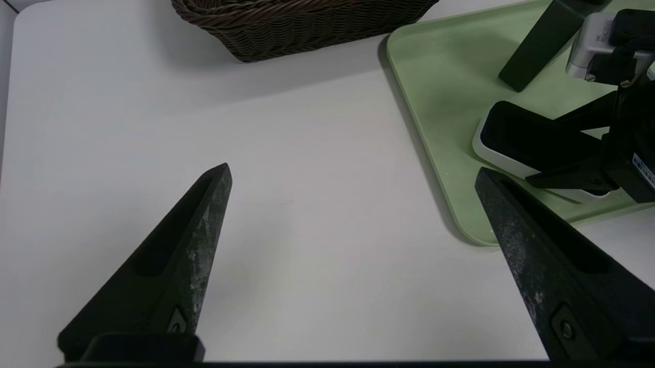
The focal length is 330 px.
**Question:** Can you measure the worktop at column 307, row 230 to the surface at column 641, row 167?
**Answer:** Straight line: 25.4 cm.

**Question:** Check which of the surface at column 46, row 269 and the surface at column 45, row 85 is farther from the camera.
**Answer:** That would be the surface at column 45, row 85.

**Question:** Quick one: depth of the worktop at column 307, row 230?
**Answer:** Roughly 31.5 cm from the viewpoint.

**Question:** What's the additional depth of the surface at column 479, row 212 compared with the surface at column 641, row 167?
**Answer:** Close to 9.7 cm.

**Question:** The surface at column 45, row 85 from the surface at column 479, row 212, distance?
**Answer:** Just about 49.7 cm.

